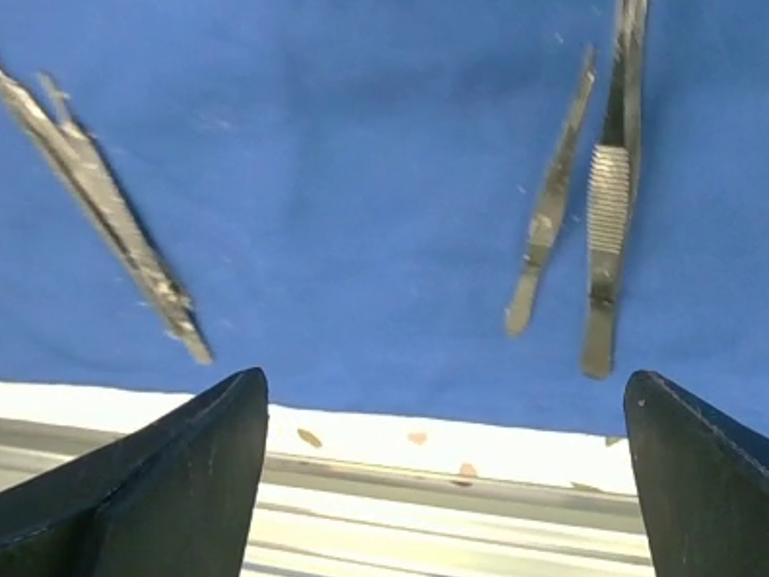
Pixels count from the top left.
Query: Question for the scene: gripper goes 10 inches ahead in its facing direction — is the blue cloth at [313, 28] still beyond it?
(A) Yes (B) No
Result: (B)
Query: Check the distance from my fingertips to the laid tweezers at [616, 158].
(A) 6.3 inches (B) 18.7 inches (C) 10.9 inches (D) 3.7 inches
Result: (D)
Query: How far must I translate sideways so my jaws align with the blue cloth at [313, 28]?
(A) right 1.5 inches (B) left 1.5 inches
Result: (B)
